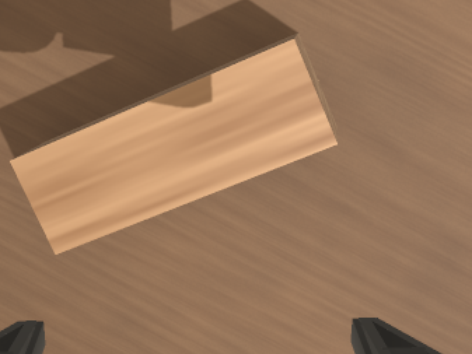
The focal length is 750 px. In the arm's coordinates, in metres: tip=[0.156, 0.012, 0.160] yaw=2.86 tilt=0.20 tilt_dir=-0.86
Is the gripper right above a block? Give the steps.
Block: pixel (178, 146)
Spot straight below the gripper: (259, 173)
Gap right in the picture ~ -0.026 m
Gap up in the picture ~ 0.017 m
Picture right, in the arm's axes = (cos(yaw), sin(yaw)) = (cos(2.86), sin(2.86)) = (-0.961, 0.278)
Picture up, in the arm's axes = (-sin(yaw), cos(yaw)) = (-0.278, -0.961)
Move = gap right * picture right + gap up * picture up = -0.026 * (-0.961, 0.278) + 0.017 * (-0.278, -0.961) = (0.020, -0.024) m
Target = tip + move = (0.156, 0.012) + (0.020, -0.024) = (0.176, -0.012) m
Length of the move = sqrt(0.020**2 + (-0.024)**2) = 0.031 m
Lined up (within 0.02 m)? 0.031 >= 0.02, so no
